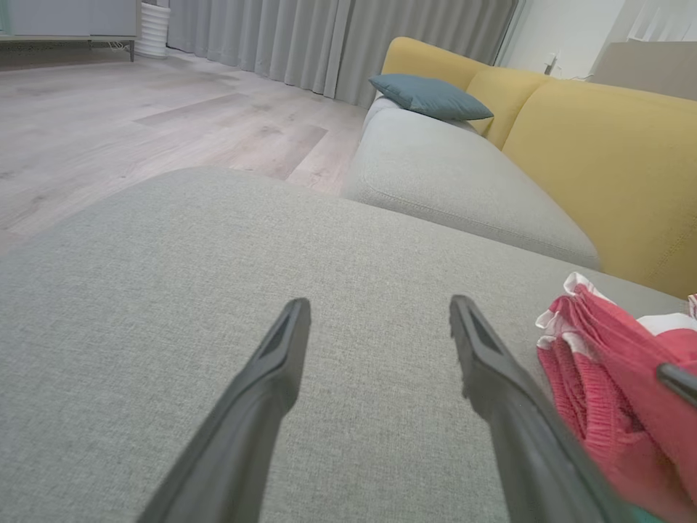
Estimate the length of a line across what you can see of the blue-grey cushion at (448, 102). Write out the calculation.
True size ≈ 64.7 cm
Opposite edges: (371, 78), (492, 116)
Apparent size = √((492 - 371)² + (116 - 78)²) = 127 px
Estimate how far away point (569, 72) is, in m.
1.84
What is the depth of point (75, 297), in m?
0.23
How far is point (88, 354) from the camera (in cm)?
20.0
